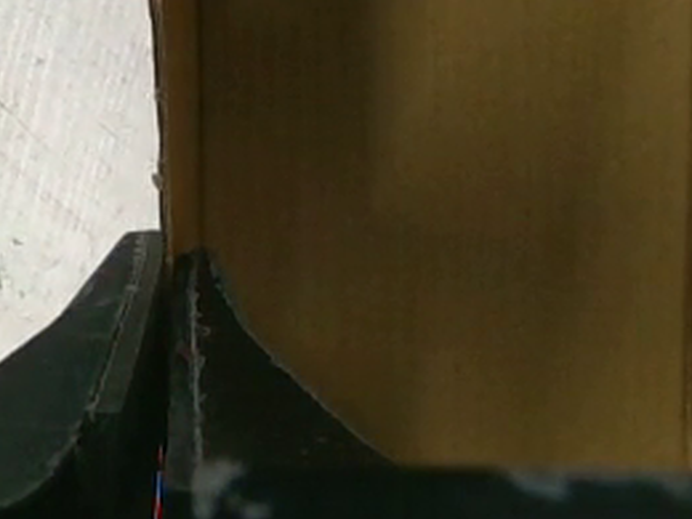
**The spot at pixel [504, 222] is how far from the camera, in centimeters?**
Estimated at 18.9 centimeters.

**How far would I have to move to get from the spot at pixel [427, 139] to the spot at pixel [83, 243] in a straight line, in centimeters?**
Roughly 9.4 centimeters in a straight line.

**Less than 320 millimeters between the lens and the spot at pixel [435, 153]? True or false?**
True.

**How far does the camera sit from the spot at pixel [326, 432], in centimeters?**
I'd say 8.3 centimeters.

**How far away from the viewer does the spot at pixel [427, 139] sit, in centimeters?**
The depth is 18.7 centimeters.

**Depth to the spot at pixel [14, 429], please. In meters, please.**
It's 0.081 meters away.

